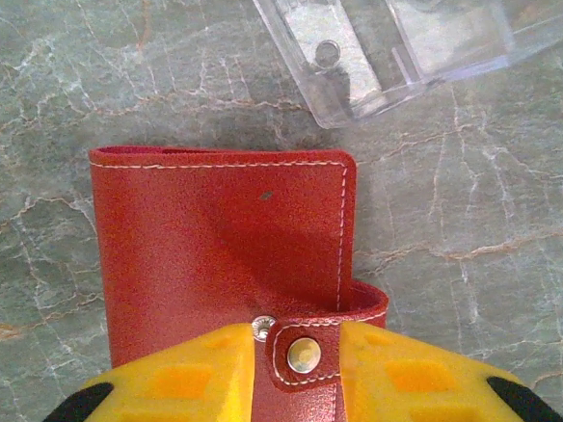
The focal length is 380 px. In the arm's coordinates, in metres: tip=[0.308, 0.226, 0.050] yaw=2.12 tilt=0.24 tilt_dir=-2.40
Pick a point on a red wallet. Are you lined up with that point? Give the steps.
Red wallet: pixel (216, 238)
Going straight down, the gripper lands at: (296, 322)
Error right in the image ≈ -0.021 m
Error up in the image ≈ 0.022 m
Image right, in the arm's axes = (cos(yaw), sin(yaw)) = (cos(2.12), sin(2.12)) = (-0.522, 0.853)
Image up, in the arm's axes = (-sin(yaw), cos(yaw)) = (-0.853, -0.522)
Move = error right × image right + error up × image up = -0.021 × (-0.522, 0.853) + 0.022 × (-0.853, -0.522) = (-0.008, -0.029) m
Goal = tip + move = (0.308, 0.226) + (-0.008, -0.029) = (0.300, 0.197) m
Distance to move = √((-0.008)² + (-0.029)²) = 0.030 m
Lined up (within 0.02 m)? 0.030 ≥ 0.02, so no
